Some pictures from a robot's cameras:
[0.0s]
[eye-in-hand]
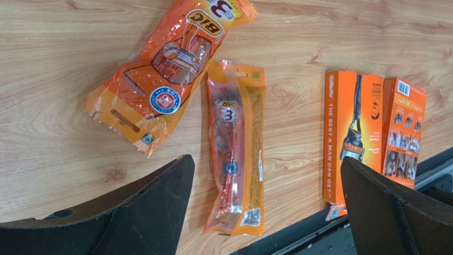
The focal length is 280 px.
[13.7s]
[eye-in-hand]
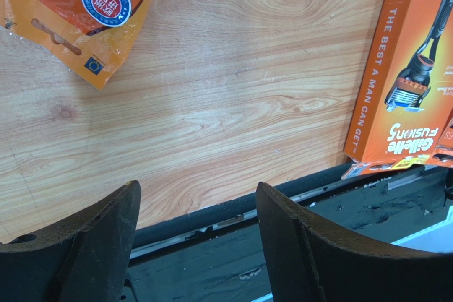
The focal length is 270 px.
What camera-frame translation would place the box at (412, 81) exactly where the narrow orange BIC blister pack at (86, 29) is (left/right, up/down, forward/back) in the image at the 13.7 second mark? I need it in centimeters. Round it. left 25, then up 1, then back 8
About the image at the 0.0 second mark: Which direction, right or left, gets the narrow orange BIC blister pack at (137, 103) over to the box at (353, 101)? right
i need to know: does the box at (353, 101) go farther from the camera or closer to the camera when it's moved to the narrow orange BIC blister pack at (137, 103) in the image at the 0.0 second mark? closer
